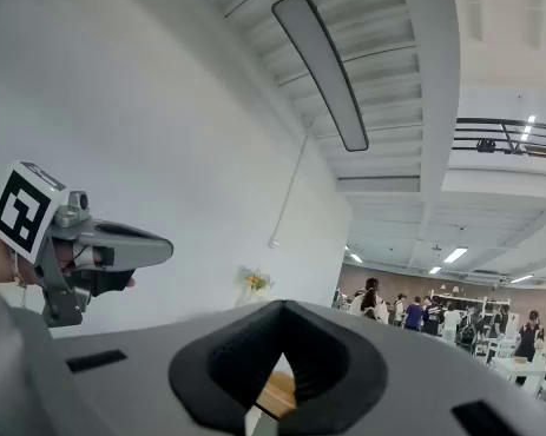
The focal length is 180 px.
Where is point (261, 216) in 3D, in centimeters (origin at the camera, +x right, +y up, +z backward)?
(-9.4, 1.4, -141.1)

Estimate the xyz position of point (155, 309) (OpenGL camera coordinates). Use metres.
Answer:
(-0.643, -0.491, -0.824)

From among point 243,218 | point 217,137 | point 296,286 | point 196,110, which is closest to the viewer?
point 196,110

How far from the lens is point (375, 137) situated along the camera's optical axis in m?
1.60

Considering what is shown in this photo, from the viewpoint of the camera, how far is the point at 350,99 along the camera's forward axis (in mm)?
983

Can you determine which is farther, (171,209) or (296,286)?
(296,286)

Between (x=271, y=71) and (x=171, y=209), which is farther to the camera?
(x=271, y=71)

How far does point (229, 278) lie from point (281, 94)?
164.0cm

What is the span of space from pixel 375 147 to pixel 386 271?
16.647ft

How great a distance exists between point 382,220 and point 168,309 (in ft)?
12.21

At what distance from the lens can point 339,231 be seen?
2757 mm

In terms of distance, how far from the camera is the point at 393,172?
197.3cm

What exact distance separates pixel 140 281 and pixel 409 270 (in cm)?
664.2

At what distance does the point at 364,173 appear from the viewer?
221.8 cm

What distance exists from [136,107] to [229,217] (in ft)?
2.71

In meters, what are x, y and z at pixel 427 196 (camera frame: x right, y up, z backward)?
(1.851, 0.261, -1.705)

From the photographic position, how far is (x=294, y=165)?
169.6 cm

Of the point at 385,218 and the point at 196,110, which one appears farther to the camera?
the point at 385,218

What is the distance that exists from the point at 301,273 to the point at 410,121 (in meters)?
1.90

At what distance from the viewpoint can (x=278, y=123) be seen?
1484 mm

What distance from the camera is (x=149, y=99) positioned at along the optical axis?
2.372 ft

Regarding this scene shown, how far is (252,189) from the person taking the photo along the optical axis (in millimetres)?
1322

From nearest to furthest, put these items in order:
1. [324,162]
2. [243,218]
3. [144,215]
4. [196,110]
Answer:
[144,215], [196,110], [243,218], [324,162]
